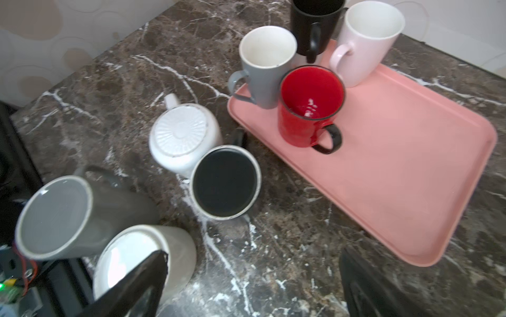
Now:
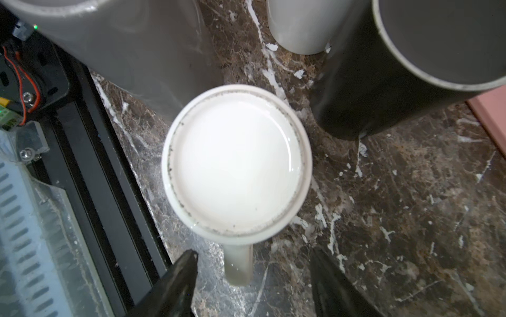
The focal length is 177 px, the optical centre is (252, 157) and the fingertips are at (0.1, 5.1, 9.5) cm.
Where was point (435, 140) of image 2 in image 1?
[294, 206]
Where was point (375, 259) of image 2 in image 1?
[278, 307]
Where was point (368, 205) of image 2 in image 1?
[264, 267]
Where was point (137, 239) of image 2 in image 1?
out of view
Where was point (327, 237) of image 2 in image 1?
[242, 302]
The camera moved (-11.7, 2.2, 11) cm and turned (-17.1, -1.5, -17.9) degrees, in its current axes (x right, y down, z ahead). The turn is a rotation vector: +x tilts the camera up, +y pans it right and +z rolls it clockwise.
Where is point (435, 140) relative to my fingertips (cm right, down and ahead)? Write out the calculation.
Match in image 1: (294, 206)
Lens distortion: small
With the camera's turn undone = (294, 206) rotated by (17.1, 1.5, 17.9) degrees = (288, 164)
Shift in x = 288 - 435 = -147 px
Pixels from centre = 288 - 252 = 36 px
Depth = (focal length × move right - pixels from centre × move ahead) / shift = (177 × (-11.7) - 36 × 11) / (-147) = (-2070.9 - 396) / (-147) = -2466.9 / (-147) = 16.8 cm
Right of the camera = (x - centre x) × depth / focal length = (435 - 252) × 16.8 / 177 = 17.4 cm
Down from the camera = (y - centre y) × depth / focal length = (140 - 157) × 16.8 / 177 = -1.6 cm
Offset = (right, down, depth) - fingertips = (17.4, -1.6, 16.8) - (0.1, 5.1, 9.5) = (17.3, -6.7, 7.3) cm
Between the fingers? no
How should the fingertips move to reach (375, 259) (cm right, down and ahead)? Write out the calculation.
Match in image 1: (278, 307)
Lens distortion: small
With the camera's turn undone = (278, 307) rotated by (17.1, 1.5, 17.9) degrees = (246, 235)
Shift in x = 246 - 375 = -129 px
Pixels from centre = 246 - 252 = -6 px
Depth = (focal length × move right - pixels from centre × move ahead) / shift = (177 × (-11.7) - (-6) × 11) / (-129) = (-2070.9 - (-66)) / (-129) = -2004.9 / (-129) = 15.5 cm
Right of the camera ≈ 10.8 cm
Down from the camera ≈ 8.4 cm
Offset = (right, down, depth) - fingertips = (10.8, 8.4, 15.5) - (0.1, 5.1, 9.5) = (10.7, 3.3, 6.0) cm
Between the fingers? no
